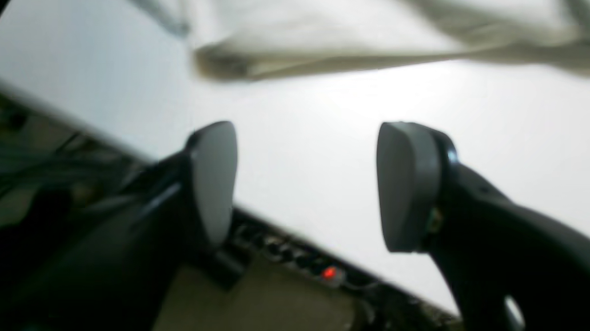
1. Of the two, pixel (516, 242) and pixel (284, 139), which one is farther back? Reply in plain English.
Pixel (284, 139) sits farther back.
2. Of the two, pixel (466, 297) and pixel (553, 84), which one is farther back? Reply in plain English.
Pixel (553, 84) sits farther back.
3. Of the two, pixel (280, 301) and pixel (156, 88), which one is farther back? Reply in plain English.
Pixel (280, 301) sits farther back.
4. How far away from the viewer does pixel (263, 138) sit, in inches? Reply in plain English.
7.7 inches, roughly.
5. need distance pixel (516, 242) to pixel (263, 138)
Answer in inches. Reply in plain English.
It's about 6.0 inches.
